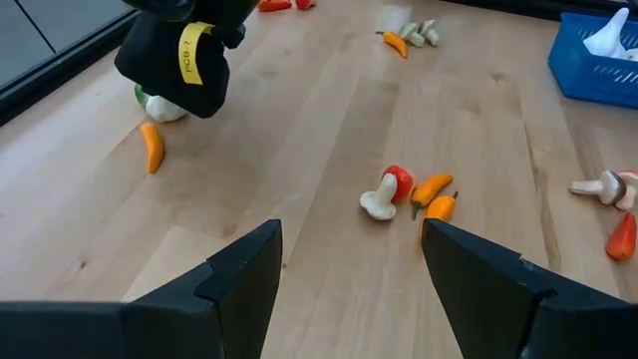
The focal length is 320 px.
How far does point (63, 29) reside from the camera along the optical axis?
1668mm

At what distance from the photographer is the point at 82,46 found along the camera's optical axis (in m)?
0.362

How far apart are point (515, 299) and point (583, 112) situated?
16.49 inches

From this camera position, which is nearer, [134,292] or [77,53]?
[134,292]

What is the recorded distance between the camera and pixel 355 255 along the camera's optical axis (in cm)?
23.8

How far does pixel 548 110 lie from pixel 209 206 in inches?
15.01

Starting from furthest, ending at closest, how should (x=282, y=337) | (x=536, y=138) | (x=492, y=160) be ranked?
(x=536, y=138), (x=492, y=160), (x=282, y=337)

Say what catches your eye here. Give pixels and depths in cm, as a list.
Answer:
- red-capped mushroom (385, 191): 24.7 cm
- orange pepper (151, 147): 28.0 cm

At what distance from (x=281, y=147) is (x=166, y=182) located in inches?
4.08

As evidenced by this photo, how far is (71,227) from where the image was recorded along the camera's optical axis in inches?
9.33

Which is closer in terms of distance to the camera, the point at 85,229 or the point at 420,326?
the point at 420,326

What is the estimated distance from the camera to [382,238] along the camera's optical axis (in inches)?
9.75

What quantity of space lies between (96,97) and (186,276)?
0.356 m

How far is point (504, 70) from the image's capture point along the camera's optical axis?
41.7cm

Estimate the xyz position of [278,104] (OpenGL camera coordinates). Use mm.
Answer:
(-46, 84, -345)

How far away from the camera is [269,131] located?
0.317 m

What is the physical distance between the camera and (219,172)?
0.920ft

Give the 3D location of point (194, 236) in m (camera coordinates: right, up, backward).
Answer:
(-0.094, -0.040, -0.239)
